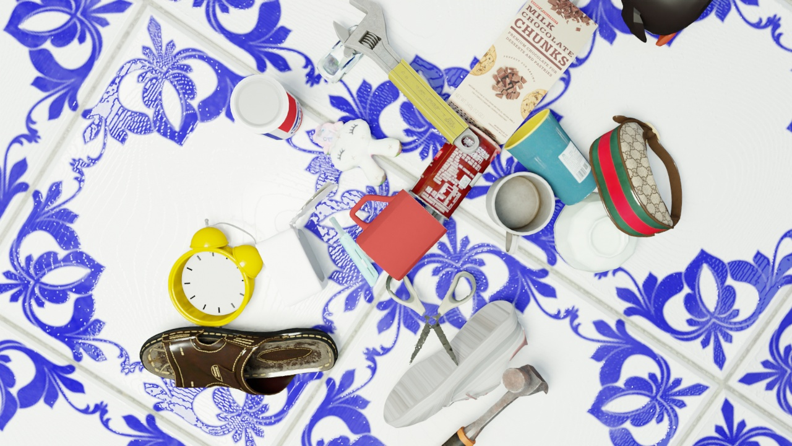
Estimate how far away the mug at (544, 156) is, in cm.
78.0
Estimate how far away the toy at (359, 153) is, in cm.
79.3
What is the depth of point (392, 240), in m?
0.739
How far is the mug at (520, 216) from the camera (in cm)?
78.5
